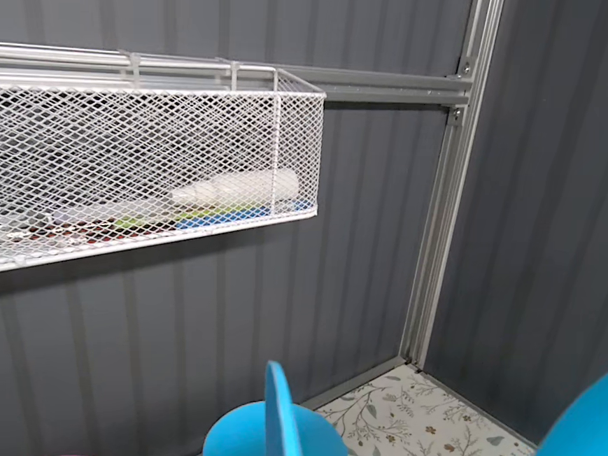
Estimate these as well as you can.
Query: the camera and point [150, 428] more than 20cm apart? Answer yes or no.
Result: yes
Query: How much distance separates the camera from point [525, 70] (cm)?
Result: approximately 71cm
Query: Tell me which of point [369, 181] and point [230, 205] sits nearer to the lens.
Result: point [230, 205]
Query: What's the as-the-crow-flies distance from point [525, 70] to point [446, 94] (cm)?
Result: approximately 11cm
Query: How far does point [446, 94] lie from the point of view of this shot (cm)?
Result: approximately 73cm
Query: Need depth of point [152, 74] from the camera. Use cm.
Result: approximately 45cm
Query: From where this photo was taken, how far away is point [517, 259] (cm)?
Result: approximately 74cm
